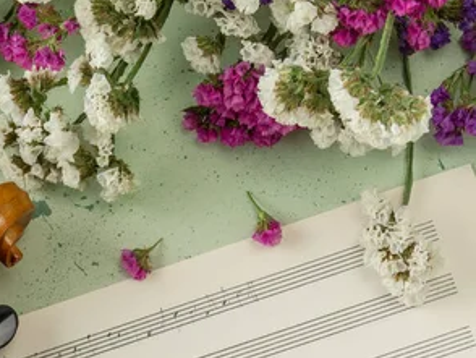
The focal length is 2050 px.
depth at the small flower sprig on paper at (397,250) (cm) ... 80
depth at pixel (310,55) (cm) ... 77
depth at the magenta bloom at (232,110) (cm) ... 81
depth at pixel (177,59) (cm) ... 83
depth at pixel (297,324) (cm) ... 82
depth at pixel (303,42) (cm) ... 77
